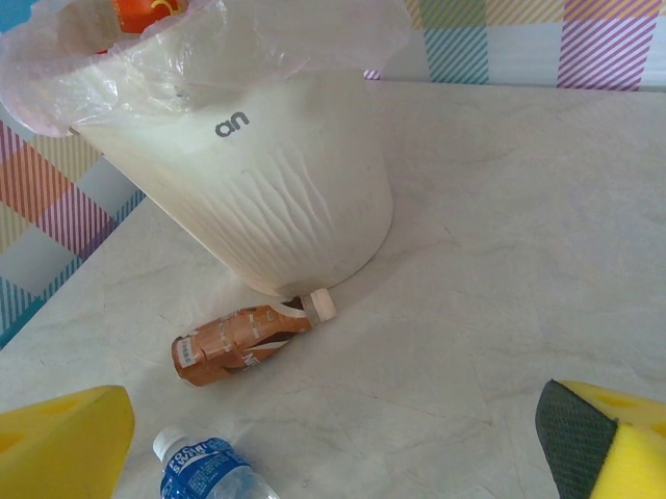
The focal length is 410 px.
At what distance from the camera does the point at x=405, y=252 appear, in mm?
Maybe 449 mm.
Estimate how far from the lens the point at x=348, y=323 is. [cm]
It's roughly 42.0 cm from the lens.
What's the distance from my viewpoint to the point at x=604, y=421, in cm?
7.2 cm.
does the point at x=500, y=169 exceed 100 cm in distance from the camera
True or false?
false
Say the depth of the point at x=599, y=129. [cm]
45.5 cm or so.
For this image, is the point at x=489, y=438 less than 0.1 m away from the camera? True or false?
false
